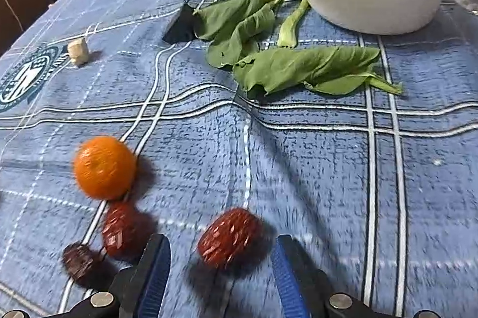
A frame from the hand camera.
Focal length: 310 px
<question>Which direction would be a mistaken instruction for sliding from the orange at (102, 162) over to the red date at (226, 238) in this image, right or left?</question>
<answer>left</answer>
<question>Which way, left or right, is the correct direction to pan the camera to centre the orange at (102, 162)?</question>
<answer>left</answer>
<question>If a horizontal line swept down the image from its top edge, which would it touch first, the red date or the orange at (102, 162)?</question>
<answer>the orange</answer>
